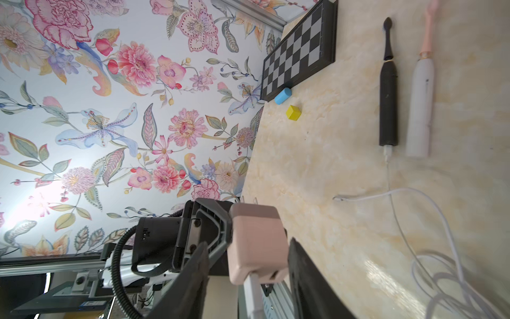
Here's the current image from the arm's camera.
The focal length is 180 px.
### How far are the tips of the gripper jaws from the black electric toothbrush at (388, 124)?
Right now, the black electric toothbrush at (388, 124) is 0.307 meters from the gripper tips.

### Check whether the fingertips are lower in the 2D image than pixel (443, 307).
No.

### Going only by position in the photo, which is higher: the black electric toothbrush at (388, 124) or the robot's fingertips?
The black electric toothbrush at (388, 124) is higher in the photo.

